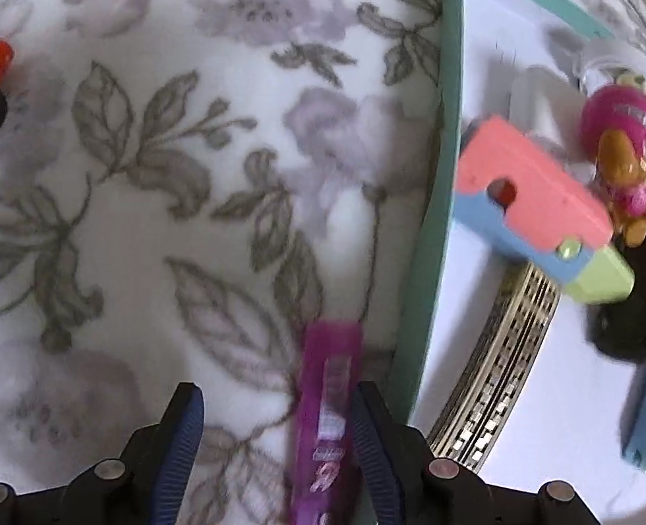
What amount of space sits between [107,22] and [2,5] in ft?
0.270

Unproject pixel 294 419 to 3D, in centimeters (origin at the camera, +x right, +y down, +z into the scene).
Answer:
(-0.9, 5.4, 13.2)

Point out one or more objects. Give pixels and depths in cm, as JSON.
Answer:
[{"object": "pink-blue-green toy case", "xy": [531, 205], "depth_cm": 13.3}, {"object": "purple flat tube", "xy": [327, 422], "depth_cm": 12.6}, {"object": "green-rimmed box", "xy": [439, 218], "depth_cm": 12.9}, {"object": "gold strip", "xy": [505, 369], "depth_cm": 13.1}]

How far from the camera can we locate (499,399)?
129 millimetres

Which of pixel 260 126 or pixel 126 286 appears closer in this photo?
pixel 126 286

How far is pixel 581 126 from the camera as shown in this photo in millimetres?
136

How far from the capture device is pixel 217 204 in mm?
141

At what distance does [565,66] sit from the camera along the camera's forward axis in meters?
0.191

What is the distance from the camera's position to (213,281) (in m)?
0.136

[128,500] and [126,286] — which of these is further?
[126,286]

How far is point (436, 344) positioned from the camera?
0.470ft

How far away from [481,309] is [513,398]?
37 mm

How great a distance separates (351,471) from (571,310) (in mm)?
119

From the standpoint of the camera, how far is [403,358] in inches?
5.11

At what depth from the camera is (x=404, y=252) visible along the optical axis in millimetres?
151

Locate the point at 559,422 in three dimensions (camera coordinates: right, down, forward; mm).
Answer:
(108, 68, 149)

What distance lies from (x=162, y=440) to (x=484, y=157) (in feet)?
0.428

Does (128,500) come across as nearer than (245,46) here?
Yes
